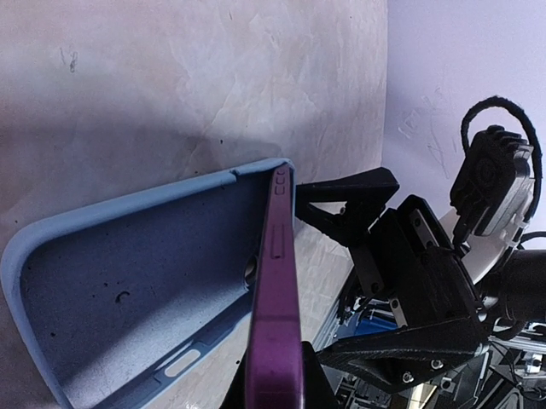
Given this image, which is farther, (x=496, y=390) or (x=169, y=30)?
(x=496, y=390)

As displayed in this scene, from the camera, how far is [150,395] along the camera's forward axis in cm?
9.8

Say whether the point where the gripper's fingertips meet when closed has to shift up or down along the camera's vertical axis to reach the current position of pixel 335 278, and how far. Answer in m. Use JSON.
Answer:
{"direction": "down", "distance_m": 0.045}

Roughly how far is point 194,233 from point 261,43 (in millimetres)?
96

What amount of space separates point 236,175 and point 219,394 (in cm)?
13.8

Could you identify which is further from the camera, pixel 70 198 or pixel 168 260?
pixel 168 260

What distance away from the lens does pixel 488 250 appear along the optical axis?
14.5 centimetres

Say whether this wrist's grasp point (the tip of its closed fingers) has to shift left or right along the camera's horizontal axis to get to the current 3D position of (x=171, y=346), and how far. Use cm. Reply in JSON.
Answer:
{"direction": "left", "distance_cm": 4.5}

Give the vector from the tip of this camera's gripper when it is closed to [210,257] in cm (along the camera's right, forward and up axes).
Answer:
(-2.9, 3.3, 2.8)

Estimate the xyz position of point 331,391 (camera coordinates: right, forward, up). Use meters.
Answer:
(0.014, 0.064, -0.046)

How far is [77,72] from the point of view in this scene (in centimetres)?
6.2

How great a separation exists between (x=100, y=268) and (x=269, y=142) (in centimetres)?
10.9

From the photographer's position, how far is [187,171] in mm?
110

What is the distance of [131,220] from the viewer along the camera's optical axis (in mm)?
88

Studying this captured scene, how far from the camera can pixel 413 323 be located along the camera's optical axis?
0.163 m

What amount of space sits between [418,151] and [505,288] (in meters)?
0.476

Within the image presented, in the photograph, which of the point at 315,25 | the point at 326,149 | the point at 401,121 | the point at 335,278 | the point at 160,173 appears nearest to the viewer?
the point at 160,173

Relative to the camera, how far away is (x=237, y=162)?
138mm

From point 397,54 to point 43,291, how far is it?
649mm

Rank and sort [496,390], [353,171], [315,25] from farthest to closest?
[496,390] > [353,171] > [315,25]

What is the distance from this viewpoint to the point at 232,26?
0.113 meters

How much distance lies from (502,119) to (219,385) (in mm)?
644

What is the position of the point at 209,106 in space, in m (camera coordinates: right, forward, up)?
(-0.025, 0.113, 0.039)

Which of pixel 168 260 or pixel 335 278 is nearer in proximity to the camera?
pixel 168 260

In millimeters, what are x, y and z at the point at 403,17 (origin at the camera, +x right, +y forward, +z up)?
(261, 489, 379)

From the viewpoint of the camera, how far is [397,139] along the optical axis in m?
0.599

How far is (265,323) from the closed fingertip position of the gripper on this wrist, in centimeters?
3.8
